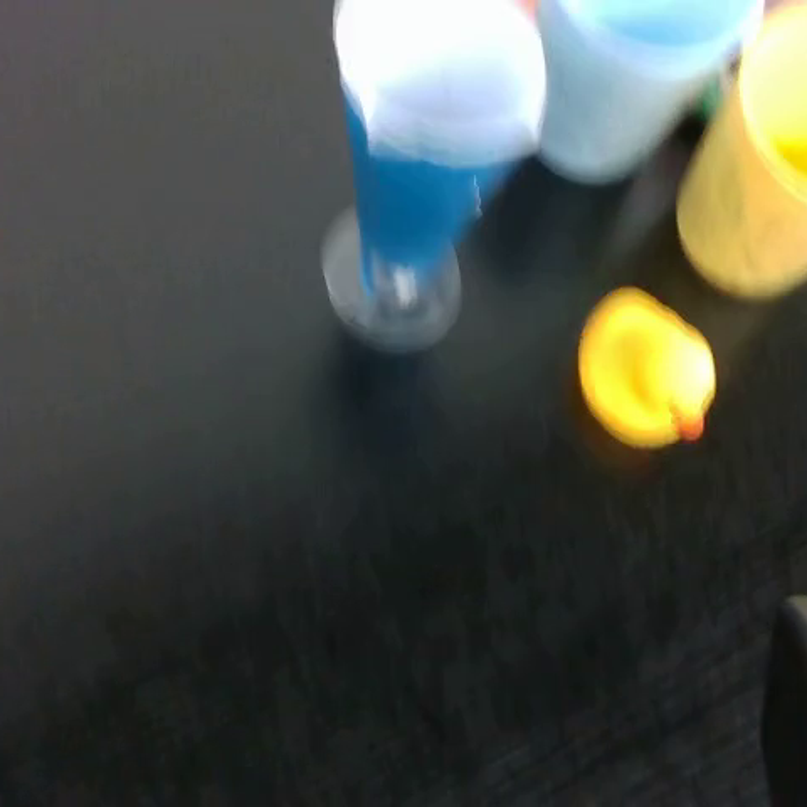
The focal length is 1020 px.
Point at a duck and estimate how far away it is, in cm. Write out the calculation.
Pixel: (646, 362)
Edge pixels: (579, 368), (713, 368)
Size in the image = 713 − 579 = 134 px
Real size ≈ 5.3 cm
Depth = focal length × real size / size in the image = 1020 × 5.3 / 134 = 40.3 cm
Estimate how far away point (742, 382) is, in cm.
42.0
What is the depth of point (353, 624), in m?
0.36
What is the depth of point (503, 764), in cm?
35.0
